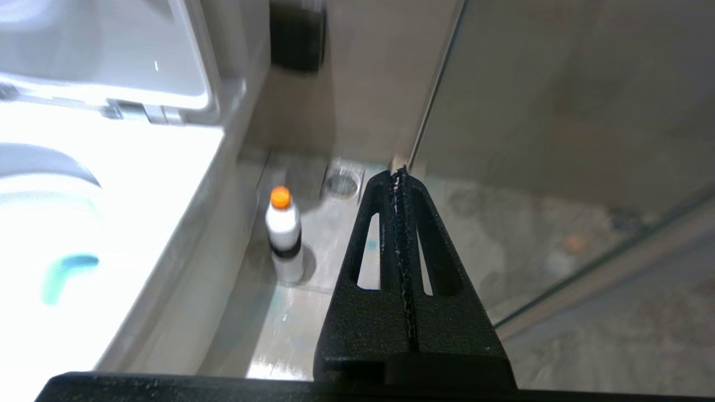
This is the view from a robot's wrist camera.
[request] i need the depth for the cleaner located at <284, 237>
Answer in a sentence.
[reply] From where the picture was taken, the cleaner located at <284, 237> is about 607 millimetres away.
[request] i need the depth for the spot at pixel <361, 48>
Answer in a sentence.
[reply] From where the picture was taken, the spot at pixel <361, 48> is about 694 millimetres away.
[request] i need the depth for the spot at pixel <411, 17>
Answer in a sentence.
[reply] From where the picture was taken, the spot at pixel <411, 17> is about 627 millimetres away.
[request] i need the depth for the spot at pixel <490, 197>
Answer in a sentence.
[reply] From where the picture was taken, the spot at pixel <490, 197> is about 956 millimetres away.
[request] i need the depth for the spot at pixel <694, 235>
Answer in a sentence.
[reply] From where the picture was taken, the spot at pixel <694, 235> is about 135 millimetres away.
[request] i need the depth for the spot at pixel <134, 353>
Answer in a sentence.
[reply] From where the picture was taken, the spot at pixel <134, 353> is about 356 millimetres away.
